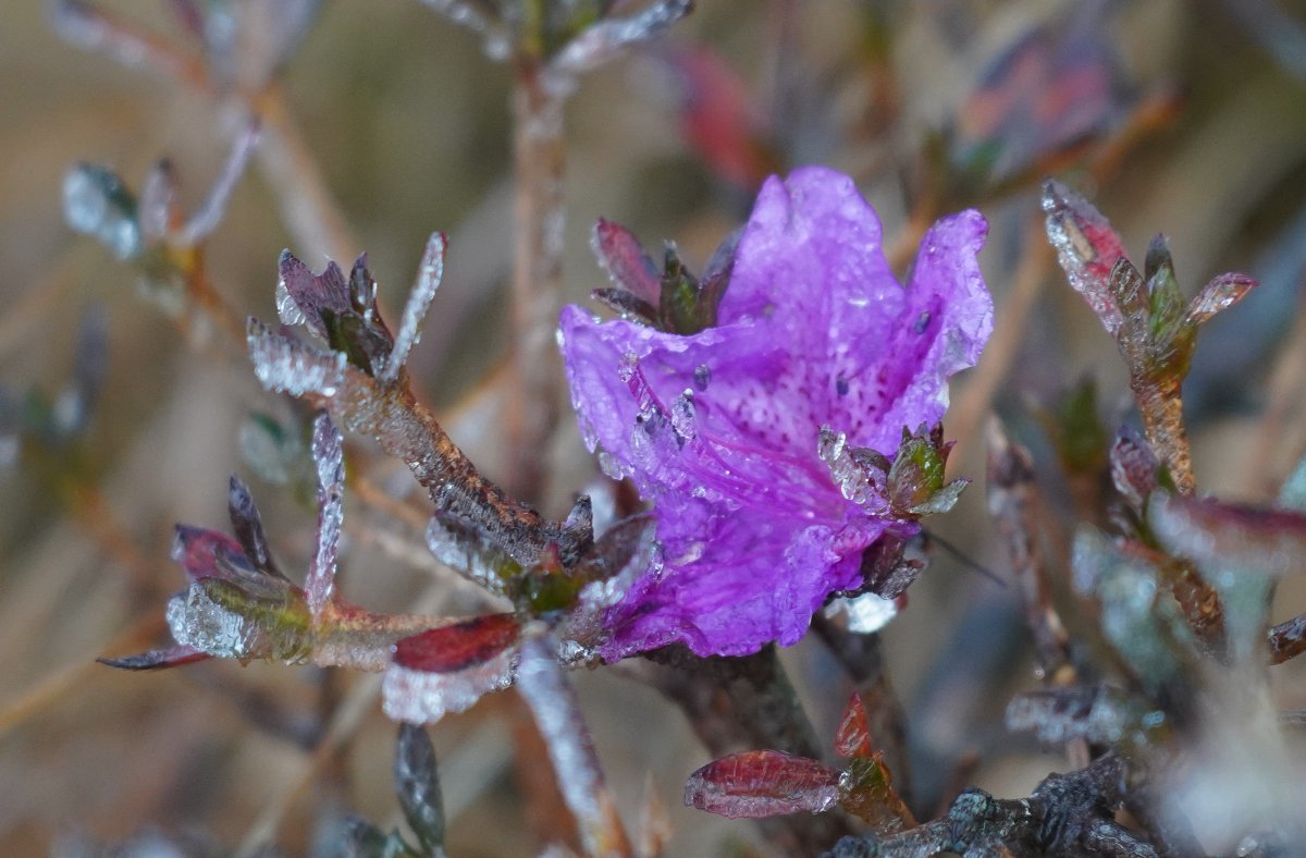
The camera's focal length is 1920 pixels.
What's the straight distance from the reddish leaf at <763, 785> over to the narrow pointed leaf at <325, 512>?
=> 3.8 cm
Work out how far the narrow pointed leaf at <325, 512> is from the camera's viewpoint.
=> 14.2 cm
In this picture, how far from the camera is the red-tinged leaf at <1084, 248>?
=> 14.6 cm
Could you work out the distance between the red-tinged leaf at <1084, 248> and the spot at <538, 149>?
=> 7.1 cm
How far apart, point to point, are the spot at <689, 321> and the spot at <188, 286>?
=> 6.9 cm
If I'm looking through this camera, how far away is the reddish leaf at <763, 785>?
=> 14.4 cm
